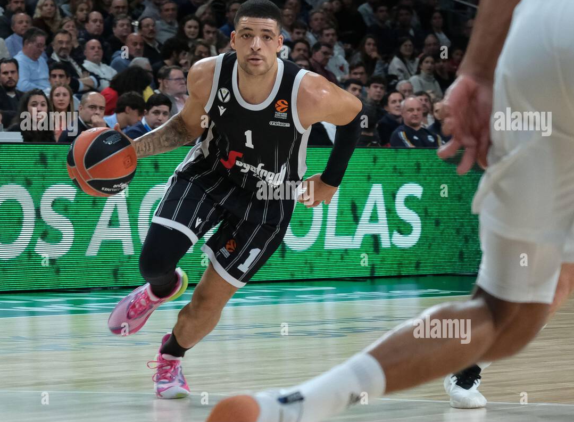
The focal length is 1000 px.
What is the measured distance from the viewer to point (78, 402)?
183 inches

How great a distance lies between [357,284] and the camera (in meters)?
11.3

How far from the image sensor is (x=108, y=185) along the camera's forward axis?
16.7ft

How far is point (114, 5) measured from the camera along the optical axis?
12.9 meters

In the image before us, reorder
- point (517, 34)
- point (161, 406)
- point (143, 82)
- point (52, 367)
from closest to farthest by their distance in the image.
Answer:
point (517, 34)
point (161, 406)
point (52, 367)
point (143, 82)

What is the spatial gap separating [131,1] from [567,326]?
27.0 feet

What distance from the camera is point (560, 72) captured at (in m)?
2.21

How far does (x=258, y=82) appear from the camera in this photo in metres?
5.32

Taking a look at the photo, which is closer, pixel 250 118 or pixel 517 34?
pixel 517 34

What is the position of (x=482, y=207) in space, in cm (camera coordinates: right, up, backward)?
(48, 1, -243)

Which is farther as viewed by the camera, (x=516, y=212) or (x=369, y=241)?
(x=369, y=241)

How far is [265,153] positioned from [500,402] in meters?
1.75

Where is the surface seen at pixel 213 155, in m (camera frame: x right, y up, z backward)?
(-0.40, 0.30, -5.38)

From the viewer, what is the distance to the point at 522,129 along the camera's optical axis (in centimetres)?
230

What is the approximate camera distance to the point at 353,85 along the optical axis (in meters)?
12.3

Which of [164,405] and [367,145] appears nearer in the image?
[164,405]

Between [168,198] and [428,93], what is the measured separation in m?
9.19

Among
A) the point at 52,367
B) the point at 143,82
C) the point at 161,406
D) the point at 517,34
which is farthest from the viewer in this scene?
the point at 143,82

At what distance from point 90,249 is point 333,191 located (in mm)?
4935

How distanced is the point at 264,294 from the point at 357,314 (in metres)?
1.73

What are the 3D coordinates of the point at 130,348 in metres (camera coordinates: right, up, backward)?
(-1.06, -0.93, -6.76)

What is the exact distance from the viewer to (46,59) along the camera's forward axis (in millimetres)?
11629

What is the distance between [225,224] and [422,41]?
11.8m
